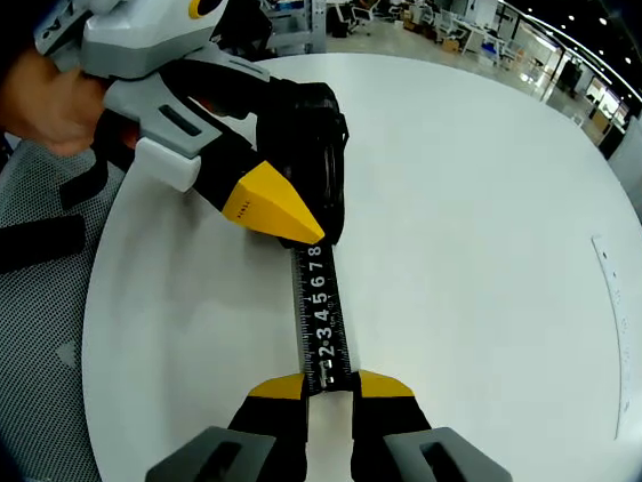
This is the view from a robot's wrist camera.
Of the surface at 298,63 and the surface at 331,444, the more remote from the camera is the surface at 298,63.
Taking depth into account, the surface at 299,82 and the surface at 199,218 are 257 millimeters apart.
The surface at 299,82 sits 302 millimeters from the camera.
From the viewpoint of this photo, the surface at 306,217 is 115 millimeters away.
The z-distance from the camera to the surface at 490,334 is 125 millimeters.
Of the surface at 323,284 and the surface at 199,218, nearest the camera position is the surface at 323,284.
